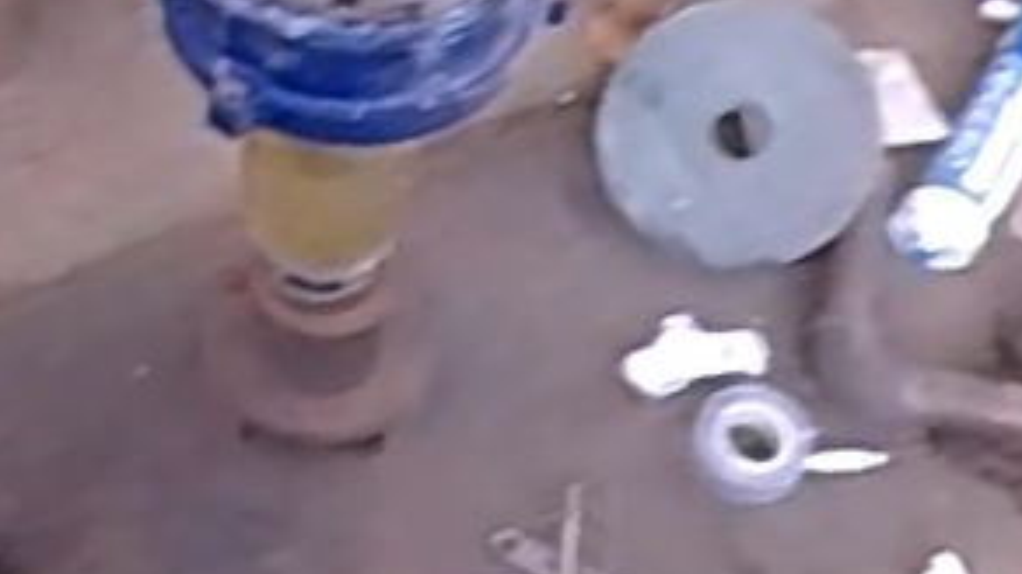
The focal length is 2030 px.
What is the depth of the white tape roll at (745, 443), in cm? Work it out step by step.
Opposite edges: (688, 440), (816, 440)
Real size ~ 7.0 cm
Size in the image = 816 - 688 = 128 px
Depth = focal length * real size / size in the image = 2030 * 7.0 / 128 = 111.0 cm
